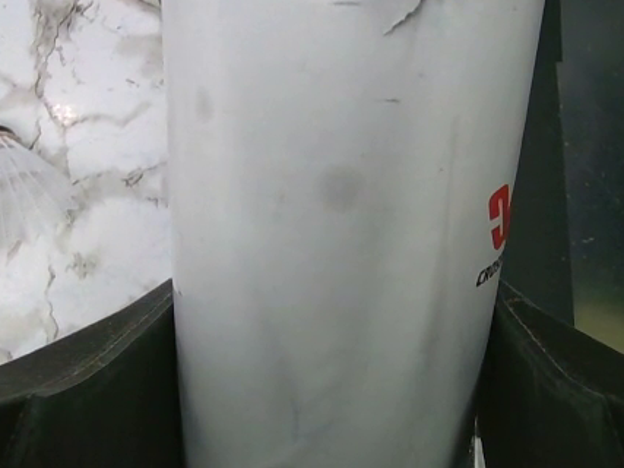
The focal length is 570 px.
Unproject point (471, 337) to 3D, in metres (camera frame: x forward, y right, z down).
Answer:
(0.094, 0.027, 0.017)

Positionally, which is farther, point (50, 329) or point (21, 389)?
point (50, 329)

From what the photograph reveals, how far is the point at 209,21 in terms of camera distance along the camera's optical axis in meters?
0.074

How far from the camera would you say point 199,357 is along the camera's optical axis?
97 millimetres

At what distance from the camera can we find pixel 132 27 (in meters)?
0.404

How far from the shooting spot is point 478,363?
10.2 centimetres

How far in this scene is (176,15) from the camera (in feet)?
0.260

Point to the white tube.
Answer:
[345, 231]

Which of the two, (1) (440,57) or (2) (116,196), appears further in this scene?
(2) (116,196)

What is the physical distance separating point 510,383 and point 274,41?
0.231ft

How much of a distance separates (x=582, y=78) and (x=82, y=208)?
35.3 centimetres

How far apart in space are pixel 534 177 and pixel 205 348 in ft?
1.078

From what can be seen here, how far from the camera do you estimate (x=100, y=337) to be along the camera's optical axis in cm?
10.1

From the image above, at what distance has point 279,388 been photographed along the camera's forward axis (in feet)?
0.289

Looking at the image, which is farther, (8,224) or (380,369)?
(8,224)

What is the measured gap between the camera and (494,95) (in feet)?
0.252

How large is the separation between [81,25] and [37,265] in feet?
0.559

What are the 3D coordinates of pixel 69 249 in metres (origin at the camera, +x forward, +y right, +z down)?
(0.356, -0.144, 0.009)
